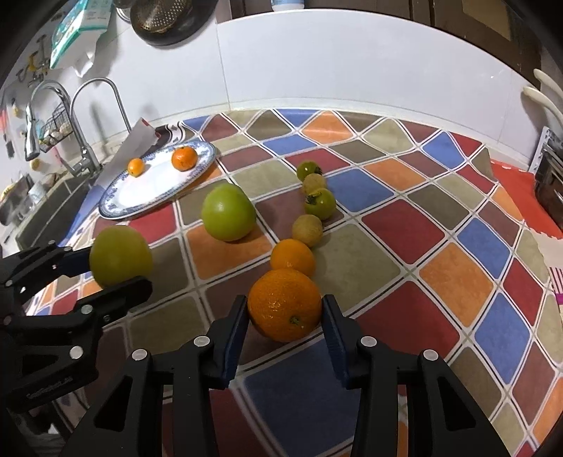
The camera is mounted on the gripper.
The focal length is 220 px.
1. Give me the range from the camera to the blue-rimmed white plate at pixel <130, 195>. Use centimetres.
27.2 cm
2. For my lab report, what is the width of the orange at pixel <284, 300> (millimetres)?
37 mm
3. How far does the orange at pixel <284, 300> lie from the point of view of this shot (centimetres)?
10.0 cm
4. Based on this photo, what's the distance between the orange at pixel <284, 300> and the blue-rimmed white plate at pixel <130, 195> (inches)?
12.4 in
